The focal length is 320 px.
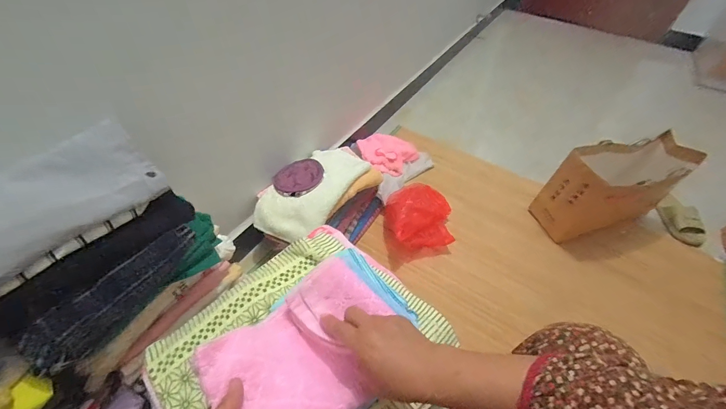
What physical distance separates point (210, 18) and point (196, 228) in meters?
0.540

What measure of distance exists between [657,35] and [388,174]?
71.44 inches

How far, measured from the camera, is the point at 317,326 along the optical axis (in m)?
0.413

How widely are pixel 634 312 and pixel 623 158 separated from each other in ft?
1.377

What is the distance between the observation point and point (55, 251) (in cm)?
39.1

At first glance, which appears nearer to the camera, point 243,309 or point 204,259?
point 243,309

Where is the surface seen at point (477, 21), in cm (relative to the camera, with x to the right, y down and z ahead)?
(74.6, -119.5, 210.5)

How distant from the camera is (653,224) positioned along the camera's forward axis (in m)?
1.064

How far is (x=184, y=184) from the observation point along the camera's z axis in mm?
858

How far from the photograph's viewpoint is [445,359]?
1.087 feet

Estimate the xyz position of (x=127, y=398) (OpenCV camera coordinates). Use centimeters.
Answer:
(-41.0, 33.6, 55.9)

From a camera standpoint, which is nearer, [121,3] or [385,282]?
[385,282]

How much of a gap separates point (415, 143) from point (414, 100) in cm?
24.1

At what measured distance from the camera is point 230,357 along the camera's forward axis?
1.085ft

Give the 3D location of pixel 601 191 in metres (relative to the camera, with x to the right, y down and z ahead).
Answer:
(0.628, -0.034, 0.847)

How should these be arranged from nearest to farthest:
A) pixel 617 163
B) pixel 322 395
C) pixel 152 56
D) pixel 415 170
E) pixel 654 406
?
pixel 654 406 → pixel 322 395 → pixel 152 56 → pixel 617 163 → pixel 415 170

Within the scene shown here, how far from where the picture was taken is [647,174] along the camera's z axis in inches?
33.36

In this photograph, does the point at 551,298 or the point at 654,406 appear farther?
the point at 551,298

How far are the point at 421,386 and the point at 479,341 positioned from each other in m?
0.549

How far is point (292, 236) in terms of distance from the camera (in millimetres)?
798

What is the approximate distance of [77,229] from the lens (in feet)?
1.329

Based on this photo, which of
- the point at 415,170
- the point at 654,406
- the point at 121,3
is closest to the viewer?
the point at 654,406

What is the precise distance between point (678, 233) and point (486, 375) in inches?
44.96
